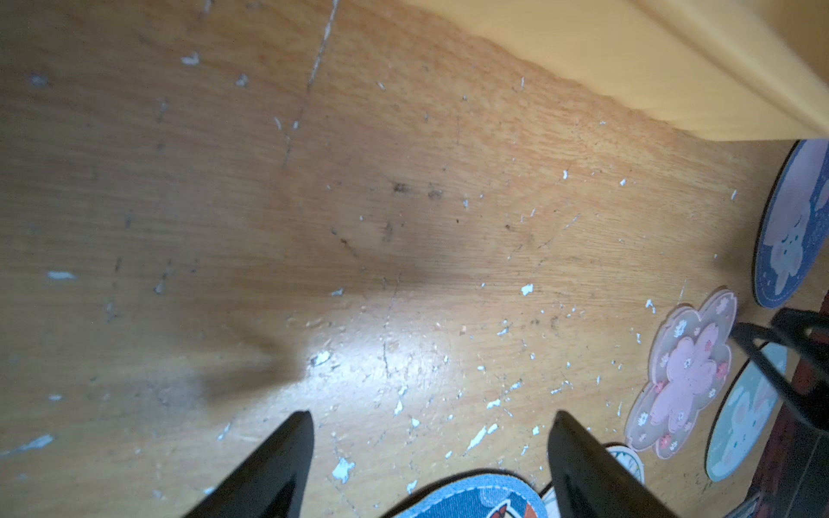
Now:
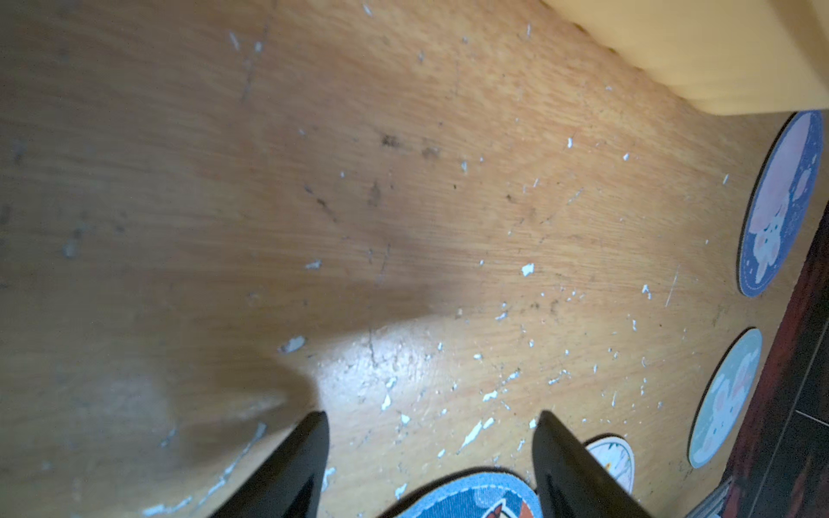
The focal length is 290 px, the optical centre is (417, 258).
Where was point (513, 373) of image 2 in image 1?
[515, 383]
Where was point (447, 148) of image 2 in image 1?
[450, 189]
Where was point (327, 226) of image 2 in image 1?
[348, 260]
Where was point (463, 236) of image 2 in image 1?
[466, 263]
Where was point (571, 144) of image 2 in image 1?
[567, 175]
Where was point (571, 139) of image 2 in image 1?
[566, 171]
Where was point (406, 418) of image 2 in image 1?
[416, 422]
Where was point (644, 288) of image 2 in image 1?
[647, 302]
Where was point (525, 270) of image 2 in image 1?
[524, 290]
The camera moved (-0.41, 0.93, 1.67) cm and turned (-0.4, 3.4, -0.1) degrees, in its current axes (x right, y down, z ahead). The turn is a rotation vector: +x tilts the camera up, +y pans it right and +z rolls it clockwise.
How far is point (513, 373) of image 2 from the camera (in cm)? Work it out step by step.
In image 1: (515, 383)
Lens distortion: small
Corrected for the turn = (515, 383) rotated by (0.4, -3.4, 0.1) degrees = (496, 379)
Disparity in x = 496 - 513 = -17 px
Pixels from centre = 496 - 417 = 79 px
Depth = (focal length * move right - pixels from centre * move ahead) / disparity = (290 * (-0.41) - 79 * 1.67) / (-17) = (-118.9 - 131.93) / (-17) = -250.83 / (-17) = 14.8 cm
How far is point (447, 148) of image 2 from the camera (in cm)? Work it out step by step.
In image 1: (450, 189)
Lens distortion: small
Corrected for the turn = (450, 189) rotated by (0.4, -3.4, 0.1) degrees = (433, 187)
Disparity in y = 187 - 148 = 39 px
Pixels from centre = 187 - 258 = -71 px
Depth = (focal length * move down - pixels from centre * move ahead) / disparity = (290 * 0.93 - (-71) * 1.67) / 39 = (269.7 - (-118.57)) / 39 = 388.27 / 39 = 10.0 cm
